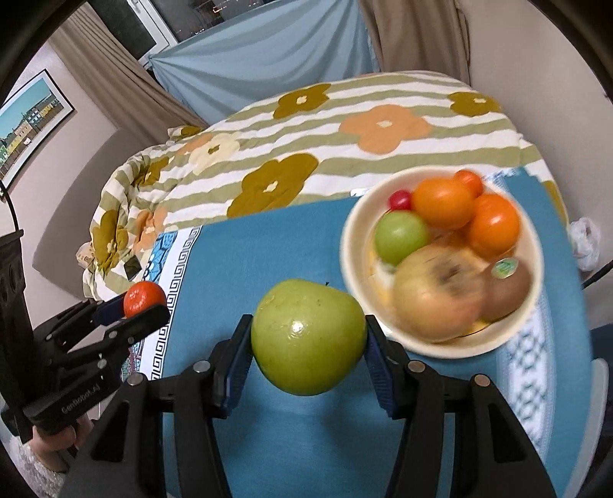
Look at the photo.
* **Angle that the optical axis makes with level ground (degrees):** 52
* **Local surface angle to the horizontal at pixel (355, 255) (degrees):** 60
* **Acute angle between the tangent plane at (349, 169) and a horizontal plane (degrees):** 9
